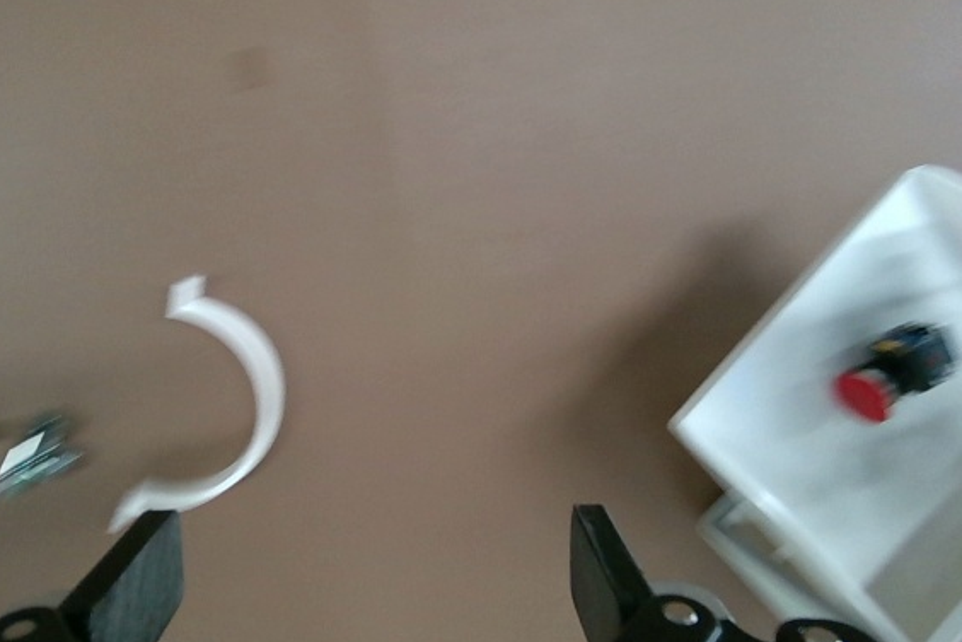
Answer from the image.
Sideways distance, fingertips to the white curved plastic strip located at (220, 320)? 5.8 inches to the left
Along the gripper's forward direction, how far do the fingertips have left to the white curved plastic strip located at (220, 320)? 13.9 inches
